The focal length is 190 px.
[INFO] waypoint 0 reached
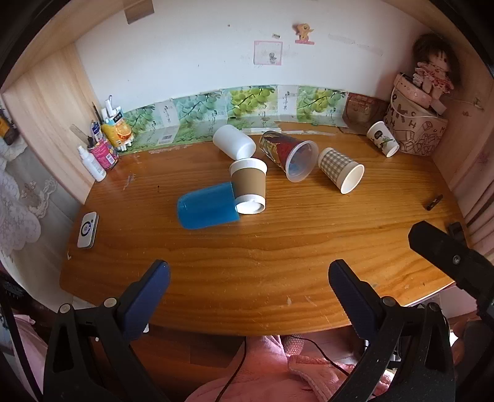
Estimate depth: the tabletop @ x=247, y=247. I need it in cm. 31.9 centimetres
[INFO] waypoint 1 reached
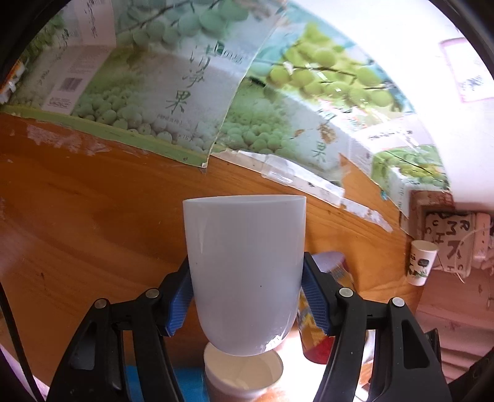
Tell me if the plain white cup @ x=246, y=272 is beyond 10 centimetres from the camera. no
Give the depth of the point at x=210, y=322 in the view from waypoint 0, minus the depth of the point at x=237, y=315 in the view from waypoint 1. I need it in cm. 17.7 centimetres
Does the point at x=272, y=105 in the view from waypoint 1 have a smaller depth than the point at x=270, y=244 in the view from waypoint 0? yes
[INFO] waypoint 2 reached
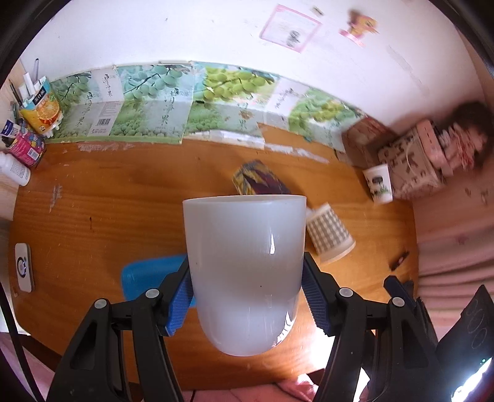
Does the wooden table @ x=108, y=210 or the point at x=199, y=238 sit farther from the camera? the wooden table @ x=108, y=210
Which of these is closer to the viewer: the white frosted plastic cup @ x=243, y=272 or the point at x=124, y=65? the white frosted plastic cup @ x=243, y=272
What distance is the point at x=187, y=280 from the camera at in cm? 9.0 centimetres
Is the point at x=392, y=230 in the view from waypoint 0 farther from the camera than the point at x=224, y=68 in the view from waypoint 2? yes
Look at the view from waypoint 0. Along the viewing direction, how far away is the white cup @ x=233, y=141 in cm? 39.3 centimetres
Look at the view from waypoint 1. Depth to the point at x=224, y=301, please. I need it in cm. 7.6 centimetres
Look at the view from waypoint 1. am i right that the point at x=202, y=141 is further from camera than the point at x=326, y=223 no
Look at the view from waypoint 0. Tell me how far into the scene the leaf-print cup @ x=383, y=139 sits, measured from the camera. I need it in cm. 39.1 centimetres
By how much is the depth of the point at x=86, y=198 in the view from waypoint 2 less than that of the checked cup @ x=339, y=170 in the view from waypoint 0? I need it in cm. 8.9 centimetres
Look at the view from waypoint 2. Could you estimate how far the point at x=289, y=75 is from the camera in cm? 27.5 centimetres
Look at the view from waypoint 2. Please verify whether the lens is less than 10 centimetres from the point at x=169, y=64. no
